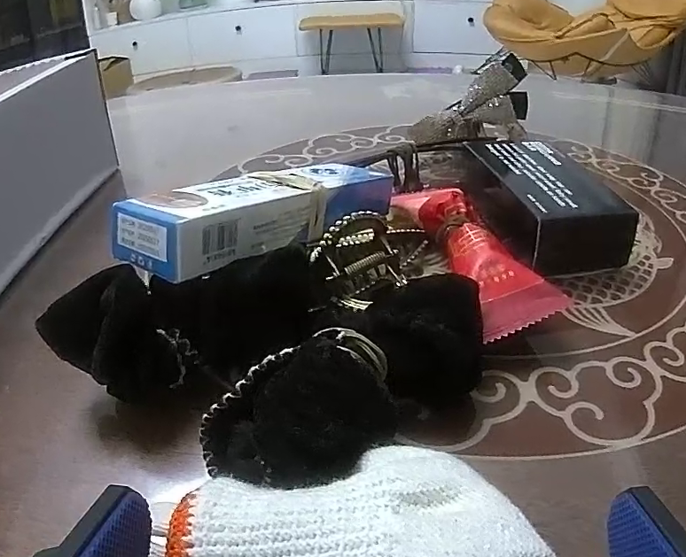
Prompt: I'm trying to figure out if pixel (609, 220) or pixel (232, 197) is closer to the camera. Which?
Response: pixel (232, 197)

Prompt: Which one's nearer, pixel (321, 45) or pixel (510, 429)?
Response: pixel (510, 429)

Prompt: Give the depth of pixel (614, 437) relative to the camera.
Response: 18.5 cm

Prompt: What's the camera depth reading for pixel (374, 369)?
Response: 17.5 cm

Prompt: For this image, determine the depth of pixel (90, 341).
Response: 18.2 cm

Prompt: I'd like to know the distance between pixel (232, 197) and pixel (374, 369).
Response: 8.8 cm

